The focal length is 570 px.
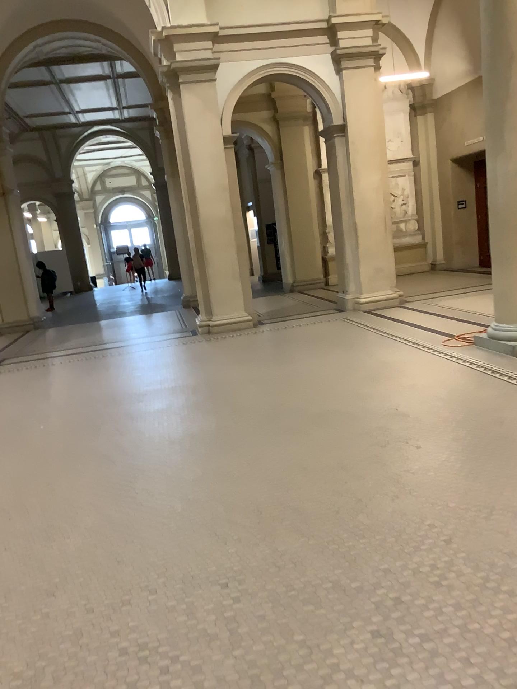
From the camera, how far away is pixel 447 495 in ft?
10.2

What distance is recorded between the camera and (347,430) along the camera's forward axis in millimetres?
4250

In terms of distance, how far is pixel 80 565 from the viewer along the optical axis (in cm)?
286

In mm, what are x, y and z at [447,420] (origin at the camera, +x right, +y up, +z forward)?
(1401, -613, 4238)

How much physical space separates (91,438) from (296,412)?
5.56ft

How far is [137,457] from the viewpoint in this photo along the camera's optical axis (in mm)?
4195

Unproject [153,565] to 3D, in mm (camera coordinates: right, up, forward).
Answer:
(-502, -1104, 2775)

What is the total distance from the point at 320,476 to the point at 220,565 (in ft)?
3.35

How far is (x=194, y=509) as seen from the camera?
3.30 m

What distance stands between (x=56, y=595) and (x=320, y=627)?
1.25 meters

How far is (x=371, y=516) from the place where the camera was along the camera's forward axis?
298cm

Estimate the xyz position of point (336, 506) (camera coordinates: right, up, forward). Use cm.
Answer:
(43, -92, 313)

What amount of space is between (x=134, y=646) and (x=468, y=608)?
1.31m

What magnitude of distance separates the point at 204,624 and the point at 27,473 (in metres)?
2.34

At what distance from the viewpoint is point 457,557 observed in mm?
2561

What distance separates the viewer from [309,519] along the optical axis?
3.02 meters

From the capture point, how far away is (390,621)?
220 cm
